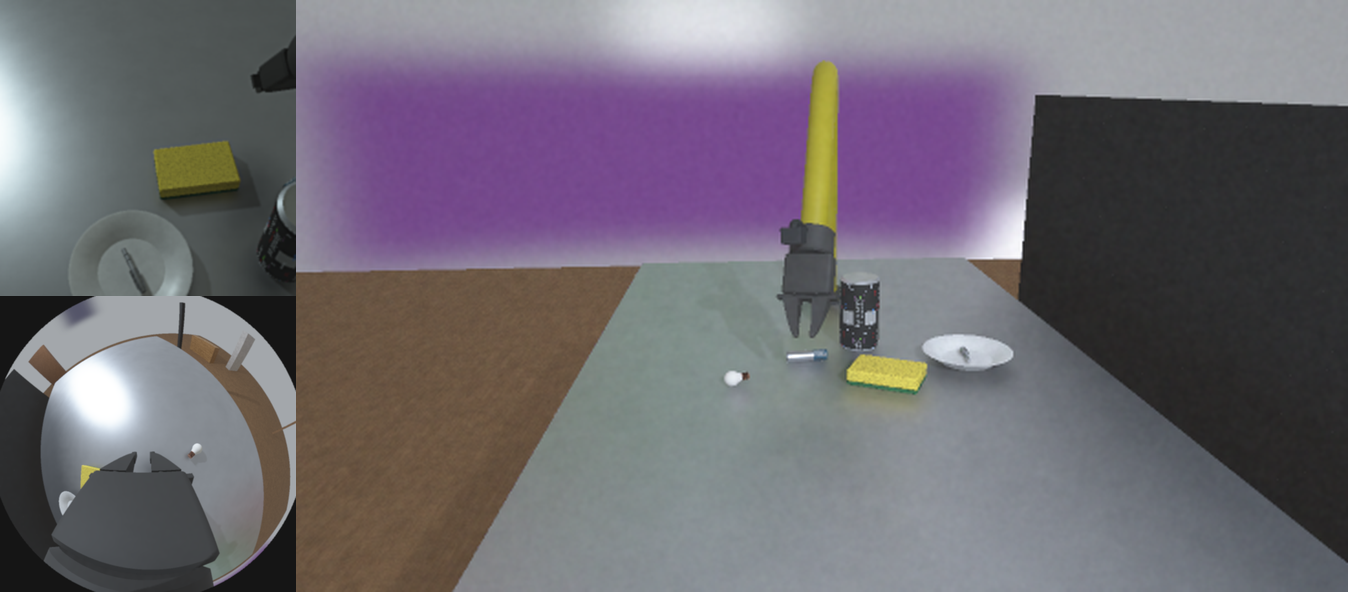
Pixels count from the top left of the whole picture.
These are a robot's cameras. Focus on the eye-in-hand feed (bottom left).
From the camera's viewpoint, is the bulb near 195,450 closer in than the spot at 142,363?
yes
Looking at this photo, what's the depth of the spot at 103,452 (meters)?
approximately 0.222 meters
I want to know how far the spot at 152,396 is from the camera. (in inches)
approximately 9.6 inches
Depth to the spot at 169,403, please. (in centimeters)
approximately 23.4 centimeters
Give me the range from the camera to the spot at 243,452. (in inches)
approximately 7.2 inches
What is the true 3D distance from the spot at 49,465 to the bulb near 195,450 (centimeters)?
approximately 49.1 centimeters
